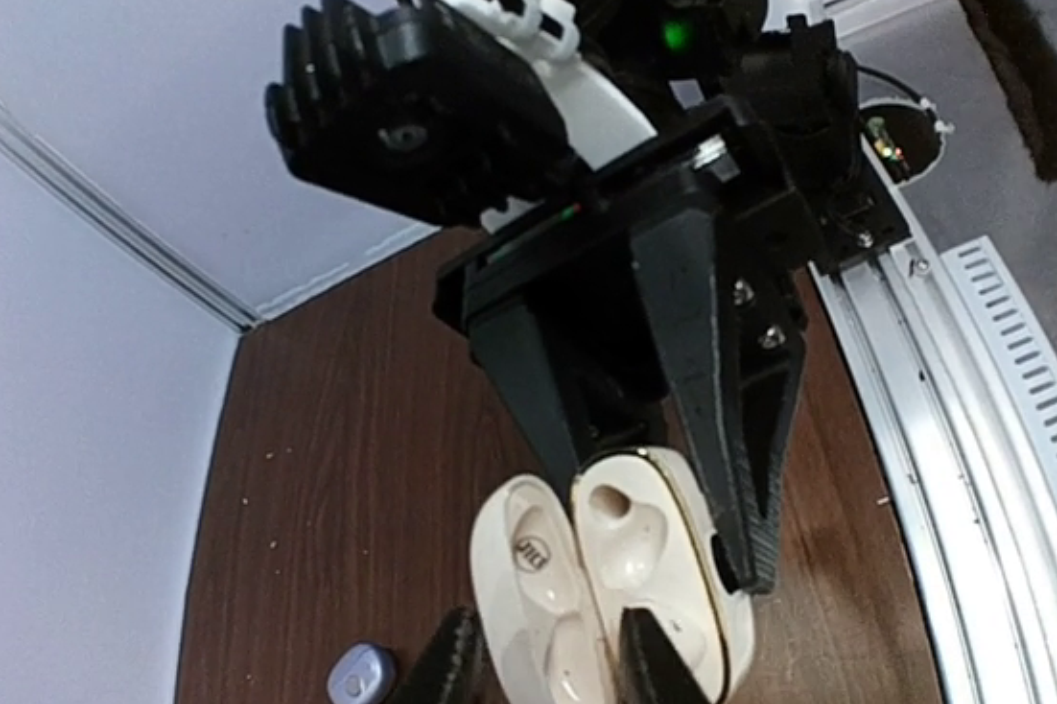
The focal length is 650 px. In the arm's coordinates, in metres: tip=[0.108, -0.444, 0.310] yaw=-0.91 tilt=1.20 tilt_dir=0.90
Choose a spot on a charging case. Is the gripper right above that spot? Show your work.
Charging case: pixel (555, 580)
Where the gripper would land: (584, 647)
Error right in the picture ~ -0.005 m
Error up in the picture ~ 0.013 m
Picture right, in the arm's axes = (cos(yaw), sin(yaw)) = (cos(-0.91), sin(-0.91)) = (0.614, -0.790)
Picture up, in the arm's axes = (-sin(yaw), cos(yaw)) = (0.790, 0.614)
Move = error right * picture right + error up * picture up = -0.005 * (0.614, -0.790) + 0.013 * (0.790, 0.614) = (0.007, 0.012) m
Target = tip + move = (0.108, -0.444) + (0.007, 0.012) = (0.115, -0.432) m
Distance to move = sqrt(0.007**2 + 0.012**2) = 0.014 m
Lined up (within 0.02 m)? 0.014 < 0.02, so yes
